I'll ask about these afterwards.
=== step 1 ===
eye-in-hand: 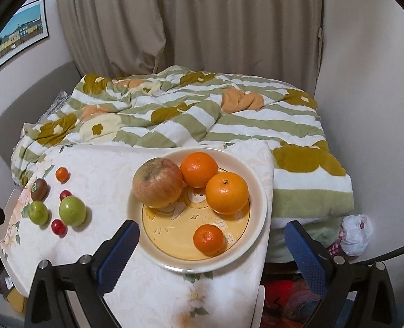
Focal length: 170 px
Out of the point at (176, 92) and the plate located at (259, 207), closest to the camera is the plate located at (259, 207).
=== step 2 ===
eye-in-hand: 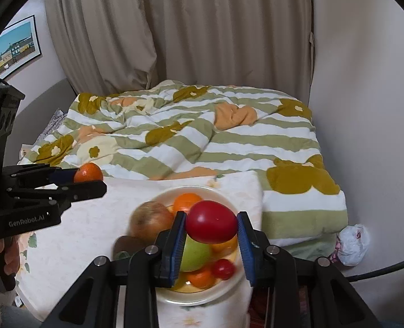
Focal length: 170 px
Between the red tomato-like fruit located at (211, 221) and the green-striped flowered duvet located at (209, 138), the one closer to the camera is the red tomato-like fruit.
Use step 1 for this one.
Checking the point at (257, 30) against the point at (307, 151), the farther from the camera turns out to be the point at (257, 30).
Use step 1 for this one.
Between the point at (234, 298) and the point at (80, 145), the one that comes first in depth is the point at (234, 298).
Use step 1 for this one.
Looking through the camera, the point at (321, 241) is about 43.3 centimeters away.
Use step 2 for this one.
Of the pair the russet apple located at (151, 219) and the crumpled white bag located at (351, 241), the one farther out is the crumpled white bag.
